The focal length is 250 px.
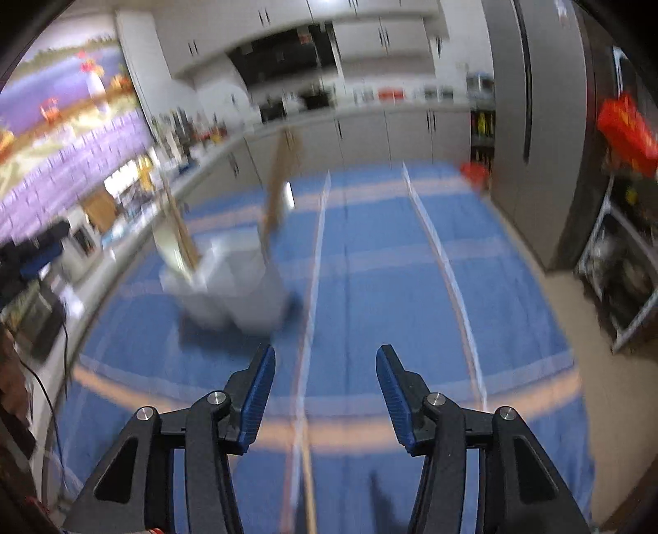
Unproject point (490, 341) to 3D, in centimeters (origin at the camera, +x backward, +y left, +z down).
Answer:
(-23.4, -18.4, 6.4)

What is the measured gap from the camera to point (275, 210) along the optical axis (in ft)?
0.815

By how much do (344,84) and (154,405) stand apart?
2702 mm

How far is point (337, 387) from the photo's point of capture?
24.5 cm

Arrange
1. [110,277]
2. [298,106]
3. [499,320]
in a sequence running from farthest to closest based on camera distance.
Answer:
[298,106] → [110,277] → [499,320]

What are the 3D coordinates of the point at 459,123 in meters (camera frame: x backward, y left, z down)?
(-1.616, -1.157, -1.379)

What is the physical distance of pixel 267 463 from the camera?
200 mm

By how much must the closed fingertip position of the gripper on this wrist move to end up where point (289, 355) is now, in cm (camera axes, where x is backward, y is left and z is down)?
(-15.5, 4.2, 4.6)

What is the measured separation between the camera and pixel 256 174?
6.956ft

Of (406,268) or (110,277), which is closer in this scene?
(406,268)

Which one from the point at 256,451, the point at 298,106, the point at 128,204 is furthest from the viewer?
the point at 298,106

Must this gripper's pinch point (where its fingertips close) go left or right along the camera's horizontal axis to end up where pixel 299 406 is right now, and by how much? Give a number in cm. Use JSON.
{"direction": "left", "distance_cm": 2.7}

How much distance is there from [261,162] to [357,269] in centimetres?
209.5

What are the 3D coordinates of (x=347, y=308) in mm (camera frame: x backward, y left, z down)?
(-314, -28, 31)

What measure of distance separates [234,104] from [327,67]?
104.6cm

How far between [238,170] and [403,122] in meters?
1.405

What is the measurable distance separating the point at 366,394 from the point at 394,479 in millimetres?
94

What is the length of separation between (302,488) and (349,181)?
1.910 feet

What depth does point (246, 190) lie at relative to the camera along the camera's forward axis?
6.286ft

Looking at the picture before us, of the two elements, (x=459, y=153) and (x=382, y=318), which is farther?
(x=459, y=153)

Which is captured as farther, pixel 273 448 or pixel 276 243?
pixel 276 243

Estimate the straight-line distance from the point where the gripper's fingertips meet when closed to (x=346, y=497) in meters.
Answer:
0.159

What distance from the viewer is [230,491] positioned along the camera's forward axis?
0.145ft

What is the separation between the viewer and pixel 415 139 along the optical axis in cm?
180.2

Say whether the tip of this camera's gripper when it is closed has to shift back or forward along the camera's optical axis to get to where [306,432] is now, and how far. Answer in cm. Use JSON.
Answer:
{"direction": "forward", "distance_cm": 8.8}

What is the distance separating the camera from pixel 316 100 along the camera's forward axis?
5.912ft

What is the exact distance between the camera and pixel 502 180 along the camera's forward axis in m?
1.414
